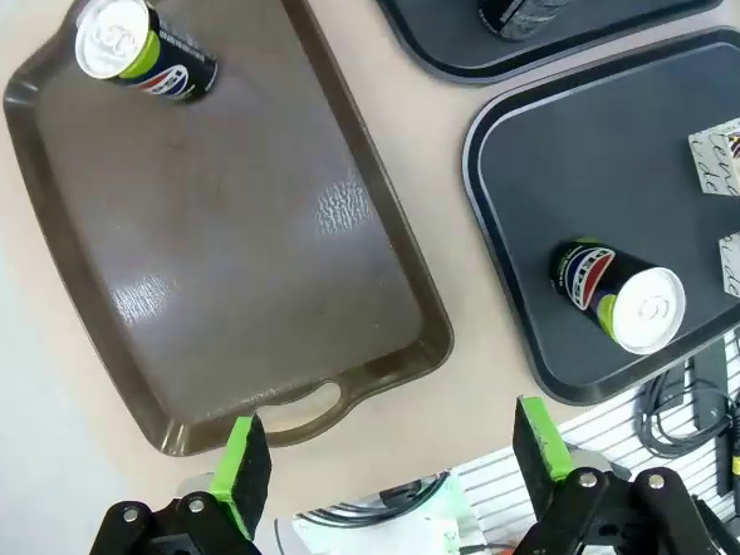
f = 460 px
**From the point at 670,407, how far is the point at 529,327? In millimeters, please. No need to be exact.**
~354 mm

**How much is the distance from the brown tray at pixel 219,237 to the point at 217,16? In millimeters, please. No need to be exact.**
~178 mm

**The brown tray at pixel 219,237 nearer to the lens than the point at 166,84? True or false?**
false

